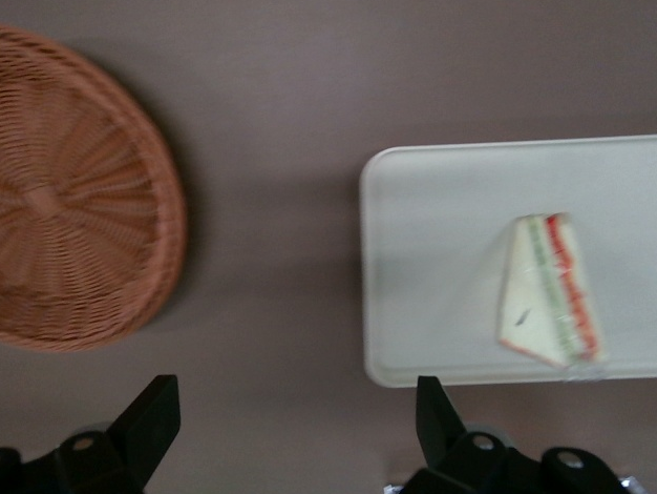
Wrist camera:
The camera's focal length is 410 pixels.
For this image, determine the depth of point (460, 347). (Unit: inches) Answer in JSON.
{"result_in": 17.9}
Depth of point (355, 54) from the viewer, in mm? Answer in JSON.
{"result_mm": 365}
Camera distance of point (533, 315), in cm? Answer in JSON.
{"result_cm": 44.0}
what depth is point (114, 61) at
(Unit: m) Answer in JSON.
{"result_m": 0.370}
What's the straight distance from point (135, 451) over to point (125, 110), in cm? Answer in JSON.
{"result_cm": 29.2}
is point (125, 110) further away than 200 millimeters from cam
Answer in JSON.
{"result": true}
